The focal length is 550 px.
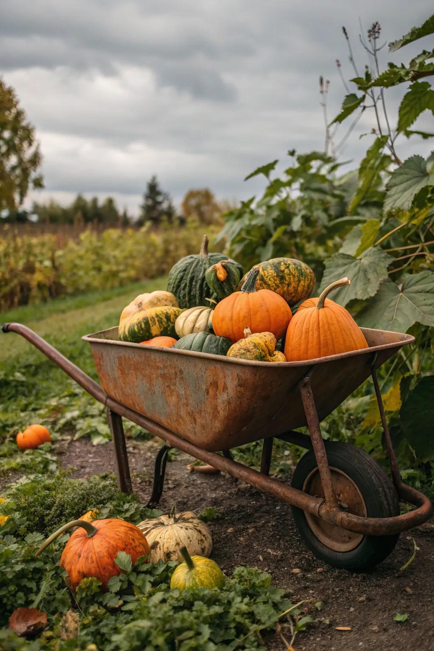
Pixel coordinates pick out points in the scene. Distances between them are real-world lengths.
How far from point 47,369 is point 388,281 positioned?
388 cm

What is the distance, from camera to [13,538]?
209cm

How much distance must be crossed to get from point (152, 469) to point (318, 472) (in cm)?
155

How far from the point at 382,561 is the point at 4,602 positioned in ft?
4.53

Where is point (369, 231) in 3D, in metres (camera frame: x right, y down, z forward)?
(0.82, -0.51, 2.95)

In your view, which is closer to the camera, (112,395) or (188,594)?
(188,594)

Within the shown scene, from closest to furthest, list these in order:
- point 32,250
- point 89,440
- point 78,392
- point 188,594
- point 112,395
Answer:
point 188,594
point 112,395
point 89,440
point 78,392
point 32,250

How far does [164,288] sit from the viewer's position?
9.85 metres

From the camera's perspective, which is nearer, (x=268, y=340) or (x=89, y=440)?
(x=268, y=340)

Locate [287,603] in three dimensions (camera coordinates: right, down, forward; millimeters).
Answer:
(242, 958, 1896)

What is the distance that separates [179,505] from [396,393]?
1.34 metres

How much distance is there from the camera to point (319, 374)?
194cm

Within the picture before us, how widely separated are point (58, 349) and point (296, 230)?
2.83 meters

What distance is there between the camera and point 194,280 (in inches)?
105

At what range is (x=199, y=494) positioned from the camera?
3.02 meters

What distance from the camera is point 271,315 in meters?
2.12

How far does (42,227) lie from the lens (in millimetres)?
18359

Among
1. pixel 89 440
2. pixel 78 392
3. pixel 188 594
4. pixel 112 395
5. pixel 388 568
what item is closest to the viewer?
pixel 188 594

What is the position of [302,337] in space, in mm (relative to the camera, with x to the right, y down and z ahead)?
(318, 43, 2047)

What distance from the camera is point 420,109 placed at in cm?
264

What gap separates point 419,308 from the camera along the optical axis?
248 cm

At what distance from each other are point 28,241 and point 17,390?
5.22 meters

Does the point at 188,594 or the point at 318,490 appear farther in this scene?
the point at 318,490
